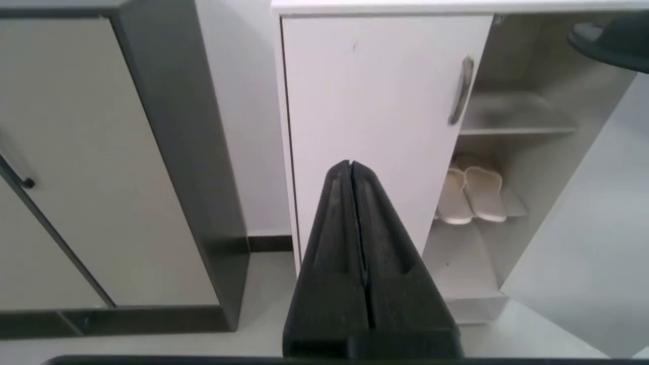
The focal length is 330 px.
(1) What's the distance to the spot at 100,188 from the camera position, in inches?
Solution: The spot at 100,188 appears at a camera distance of 18.3 inches.
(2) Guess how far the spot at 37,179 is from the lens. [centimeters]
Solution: The distance from the camera to the spot at 37,179 is 45.1 centimeters.
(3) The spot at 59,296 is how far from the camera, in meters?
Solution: The spot at 59,296 has a depth from the camera of 0.632 meters.
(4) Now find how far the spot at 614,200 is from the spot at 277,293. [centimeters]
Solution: Between the spot at 277,293 and the spot at 614,200, the distance is 69.4 centimeters.
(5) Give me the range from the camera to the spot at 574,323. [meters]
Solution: Measured from the camera, the spot at 574,323 is 0.622 meters away.
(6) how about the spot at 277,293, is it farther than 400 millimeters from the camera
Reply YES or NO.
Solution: YES
